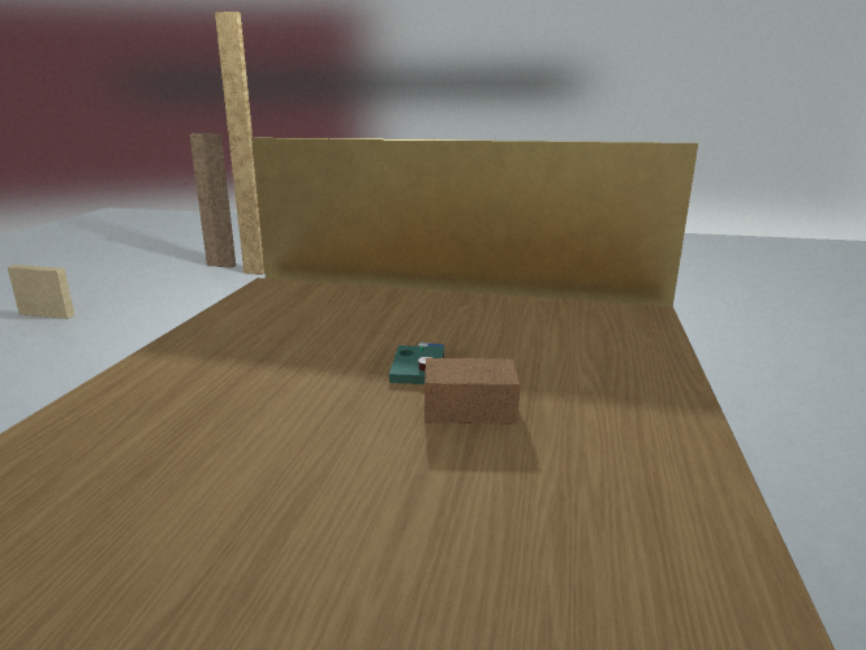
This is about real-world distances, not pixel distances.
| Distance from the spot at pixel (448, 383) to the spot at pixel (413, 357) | 21.1 centimetres |
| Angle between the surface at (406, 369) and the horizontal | 2° |
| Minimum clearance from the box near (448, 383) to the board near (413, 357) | 3.3 centimetres |
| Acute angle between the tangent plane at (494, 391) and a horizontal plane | 88° |
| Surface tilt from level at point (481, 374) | 0° |
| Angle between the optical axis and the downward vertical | 68° |
